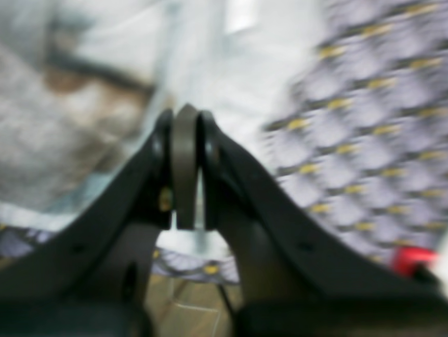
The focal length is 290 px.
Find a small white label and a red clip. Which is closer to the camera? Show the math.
Small white label: pixel (242, 9), depth ≈ 13.0 cm
Red clip: pixel (413, 257), depth ≈ 20.3 cm
Depths: 13.0 < 20.3
Closer to the camera: small white label
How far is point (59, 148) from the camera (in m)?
0.13
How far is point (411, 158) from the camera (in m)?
0.18
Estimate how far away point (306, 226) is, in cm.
6.3
